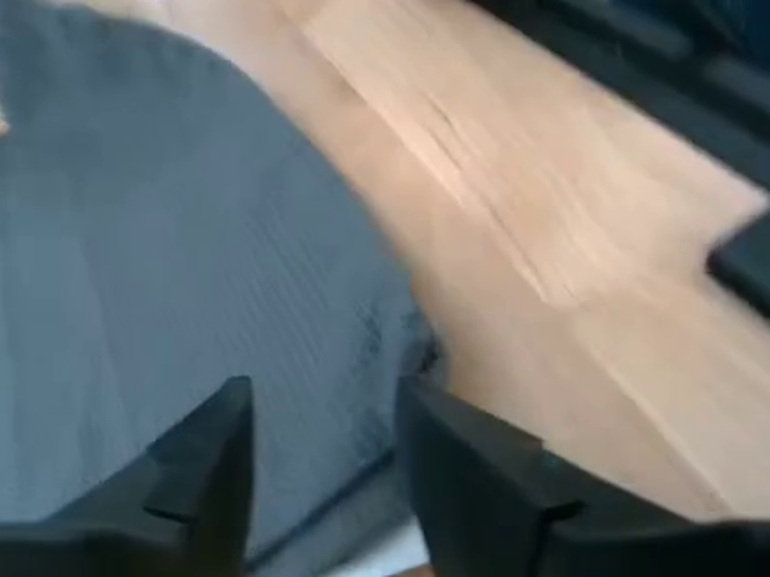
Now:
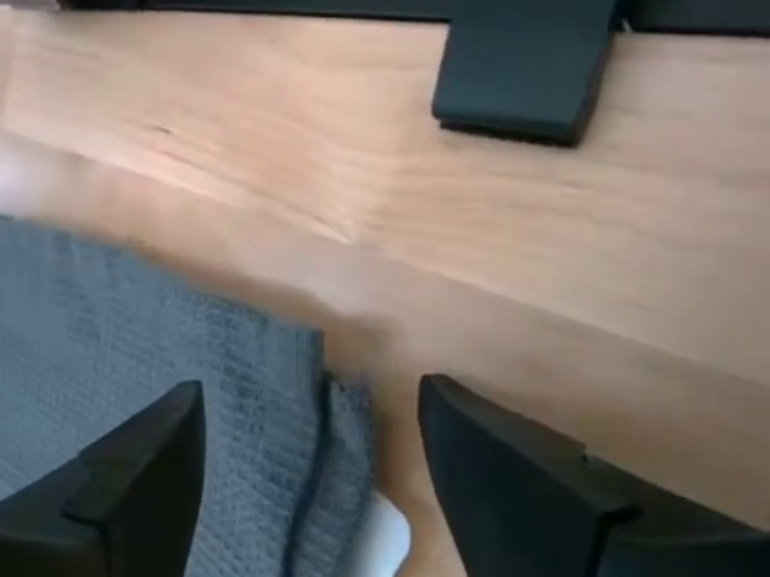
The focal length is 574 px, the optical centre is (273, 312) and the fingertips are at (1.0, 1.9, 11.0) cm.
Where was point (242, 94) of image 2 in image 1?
[539, 136]
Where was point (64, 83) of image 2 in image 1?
[382, 31]
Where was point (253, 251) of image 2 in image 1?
[454, 255]
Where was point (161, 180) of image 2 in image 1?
[412, 152]
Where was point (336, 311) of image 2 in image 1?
[493, 346]
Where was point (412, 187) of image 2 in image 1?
[639, 296]
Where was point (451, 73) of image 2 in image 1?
[754, 236]
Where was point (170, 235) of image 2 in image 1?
[389, 195]
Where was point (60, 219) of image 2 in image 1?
[306, 125]
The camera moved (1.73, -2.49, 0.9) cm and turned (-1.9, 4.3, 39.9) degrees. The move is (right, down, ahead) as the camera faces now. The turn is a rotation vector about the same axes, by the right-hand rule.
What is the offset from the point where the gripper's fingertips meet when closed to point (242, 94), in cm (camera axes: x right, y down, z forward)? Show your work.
In image 1: (539, 136)
Lens distortion: small
Corrected for the turn = (539, 136) rotated by (1.9, -4.3, -39.9) degrees = (318, 5)
Shift in y = 5 - 94 = -89 px
Pixels from centre = 5 - 312 = -307 px
Depth = (focal length * move down - pixels from centre * move ahead) / shift = (574 * (-2.49) - (-307) * 0.9) / (-89) = (-1429.26 - (-276.3)) / (-89) = -1152.96 / (-89) = 13.0 cm
Right of the camera = (x - centre x) * depth / focal length = (242 - 273) * 13.0 / 574 = -0.7 cm
Down from the camera = (y - centre y) * depth / focal length = (94 - 312) * 13.0 / 574 = -4.9 cm
Offset = (right, down, depth) - fingertips = (-0.7, -4.9, 13.0) - (1.0, 1.9, 11.0) = (-1.7, -6.8, 2.0) cm
Between the fingers? no
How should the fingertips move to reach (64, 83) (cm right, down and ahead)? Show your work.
In image 1: (382, 31)
Lens distortion: small
Corrected for the turn = (382, 31) rotated by (1.9, -4.3, -39.9) degrees = (128, 18)
Shift in y = 18 - 83 = -65 px
Pixels from centre = 18 - 312 = -294 px
Depth = (focal length * move down - pixels from centre * move ahead) / shift = (574 * (-2.49) - (-294) * 0.9) / (-65) = (-1429.26 - (-264.6)) / (-65) = -1164.66 / (-65) = 17.9 cm
Right of the camera = (x - centre x) * depth / focal length = (64 - 273) * 17.9 / 574 = -6.5 cm
Down from the camera = (y - centre y) * depth / focal length = (83 - 312) * 17.9 / 574 = -7.1 cm
Offset = (right, down, depth) - fingertips = (-6.5, -7.1, 17.9) - (1.0, 1.9, 11.0) = (-7.5, -9.0, 6.9) cm
Between the fingers? no
